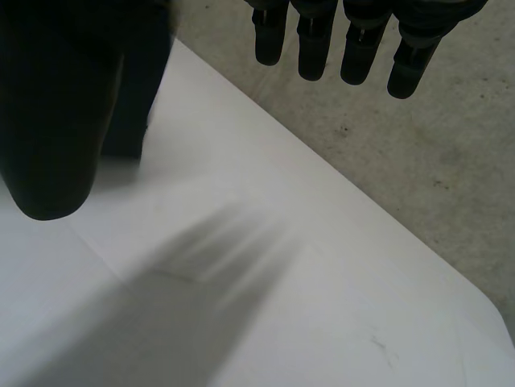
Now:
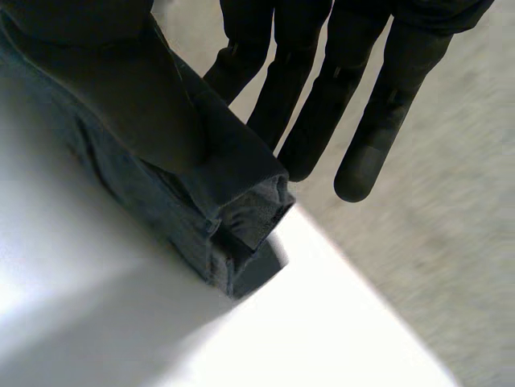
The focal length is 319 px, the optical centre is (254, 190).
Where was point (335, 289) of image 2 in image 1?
[349, 214]
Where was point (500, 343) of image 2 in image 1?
out of view
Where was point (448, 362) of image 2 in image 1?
[474, 276]
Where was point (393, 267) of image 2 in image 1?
[409, 189]
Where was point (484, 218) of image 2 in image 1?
[501, 121]
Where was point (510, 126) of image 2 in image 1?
out of view
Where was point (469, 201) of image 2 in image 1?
[483, 107]
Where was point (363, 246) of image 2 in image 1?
[375, 173]
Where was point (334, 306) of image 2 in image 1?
[348, 229]
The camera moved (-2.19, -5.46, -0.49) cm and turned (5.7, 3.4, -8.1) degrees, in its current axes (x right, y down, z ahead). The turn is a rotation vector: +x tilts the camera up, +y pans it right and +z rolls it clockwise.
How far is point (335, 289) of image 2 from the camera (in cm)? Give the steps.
In image 1: (349, 214)
Lens distortion: small
Without the rotation = (349, 214) rotated by (-5.7, -3.4, 8.1) degrees = (323, 257)
Parallax in y = 257 − 289 = -32 px
Pixels from centre = 257 − 190 = 67 px
Depth = (focal length × move down − pixels from centre × move ahead) ÷ parallax = (319 × (-5.46) − 67 × (-0.49)) ÷ (-32) = (-1741.74 − (-32.83)) ÷ (-32) = -1708.91 ÷ (-32) = 53.4 cm
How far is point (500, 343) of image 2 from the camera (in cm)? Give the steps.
In image 1: out of view, so can't triangulate
Estimated depth ≈ 58.2 cm
